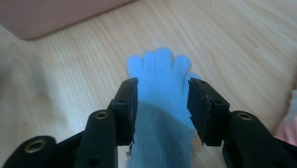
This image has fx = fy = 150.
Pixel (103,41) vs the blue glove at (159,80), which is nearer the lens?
blue glove at (159,80)
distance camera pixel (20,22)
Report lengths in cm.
17.6
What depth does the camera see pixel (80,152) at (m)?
0.050
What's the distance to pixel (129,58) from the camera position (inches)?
7.4
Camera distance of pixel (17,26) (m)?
0.180
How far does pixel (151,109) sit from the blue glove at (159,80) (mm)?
34
